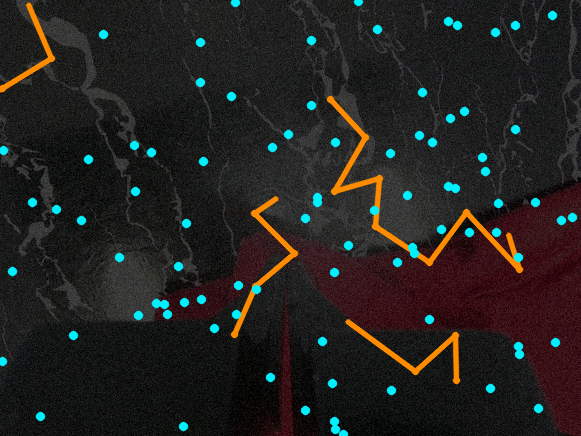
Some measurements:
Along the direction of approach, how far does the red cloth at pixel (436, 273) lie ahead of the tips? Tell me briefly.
1.8in or so.
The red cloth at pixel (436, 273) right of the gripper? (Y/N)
Y
